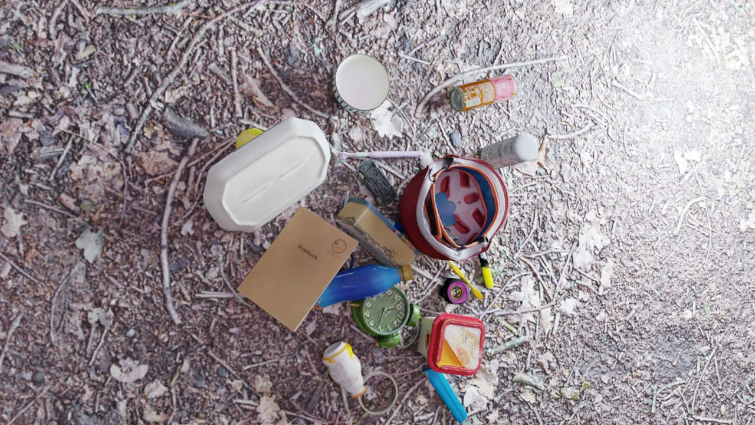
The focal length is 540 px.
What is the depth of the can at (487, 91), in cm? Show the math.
Opposite edges: (450, 101), (516, 84)
Physical size ≈ 15.1 cm
Size in the image = √((516 - 450)² + (101 - 84)²) = 68 px
Distance from the camera = focal length × physical size / size in the image = 540 × 15.1 / 68 = 119.9 cm
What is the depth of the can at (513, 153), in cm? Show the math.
Opposite edges: (480, 158), (538, 144)
Physical size ≈ 12.9 cm
Size in the image = √((538 - 480)² + (158 - 144)²) = 60 px
Distance from the camera = focal length × physical size / size in the image = 540 × 12.9 / 60 = 116.1 cm
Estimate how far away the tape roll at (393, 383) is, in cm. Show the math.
Opposite edges: (377, 370), (377, 414)
Physical size ≈ 9.1 cm
Size in the image = 414 - 370 = 44 px
Distance from the camera = focal length × physical size / size in the image = 540 × 9.1 / 44 = 111.7 cm
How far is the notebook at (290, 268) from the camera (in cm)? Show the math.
Opposite edges: (330, 223), (265, 311)
Physical size ≈ 21.0 cm
Size in the image = √((330 - 265)² + (311 - 223)²) = 109 px
Distance from the camera = focal length × physical size / size in the image = 540 × 21.0 / 109 = 104.0 cm
